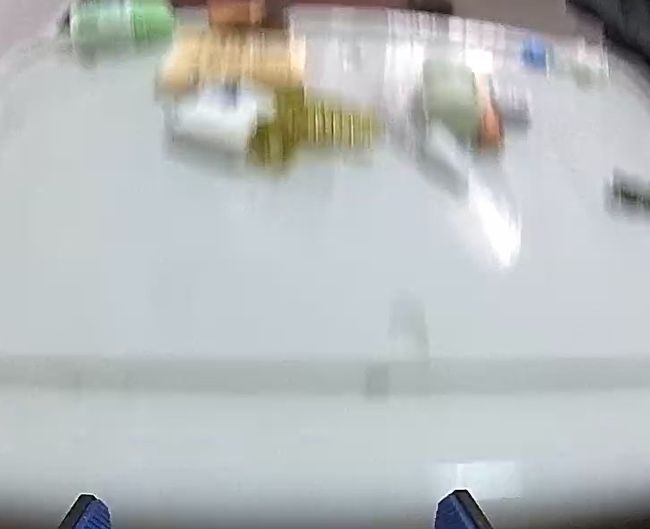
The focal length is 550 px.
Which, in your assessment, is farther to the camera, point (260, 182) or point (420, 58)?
point (420, 58)

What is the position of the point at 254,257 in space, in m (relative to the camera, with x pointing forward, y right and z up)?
(0.283, -0.036, 0.004)

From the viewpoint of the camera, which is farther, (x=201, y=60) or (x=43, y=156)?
(x=201, y=60)

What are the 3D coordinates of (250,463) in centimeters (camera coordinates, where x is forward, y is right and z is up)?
(20.5, -2.9, -7.8)

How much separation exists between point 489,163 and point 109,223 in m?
0.25

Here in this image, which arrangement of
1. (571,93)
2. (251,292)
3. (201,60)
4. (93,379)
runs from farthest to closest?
(571,93)
(201,60)
(251,292)
(93,379)

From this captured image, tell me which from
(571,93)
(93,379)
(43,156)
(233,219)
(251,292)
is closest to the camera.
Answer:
(93,379)

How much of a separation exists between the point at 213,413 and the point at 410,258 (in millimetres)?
134

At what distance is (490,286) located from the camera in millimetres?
282

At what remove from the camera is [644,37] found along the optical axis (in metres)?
0.49

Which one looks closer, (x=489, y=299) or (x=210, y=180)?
(x=489, y=299)

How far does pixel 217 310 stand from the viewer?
25.8 cm

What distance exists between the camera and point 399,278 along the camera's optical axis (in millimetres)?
280

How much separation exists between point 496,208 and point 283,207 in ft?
0.42

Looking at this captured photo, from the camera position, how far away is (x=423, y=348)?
0.25 meters

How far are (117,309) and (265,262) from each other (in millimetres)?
78

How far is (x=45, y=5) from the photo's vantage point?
3.425 feet

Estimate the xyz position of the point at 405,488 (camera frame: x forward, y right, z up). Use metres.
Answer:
(0.203, 0.033, -0.087)

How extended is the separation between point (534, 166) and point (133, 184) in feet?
0.88

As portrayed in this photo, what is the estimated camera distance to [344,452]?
0.21m

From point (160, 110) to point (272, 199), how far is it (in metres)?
0.13

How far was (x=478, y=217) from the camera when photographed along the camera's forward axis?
0.32m

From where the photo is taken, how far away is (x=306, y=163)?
0.34 metres
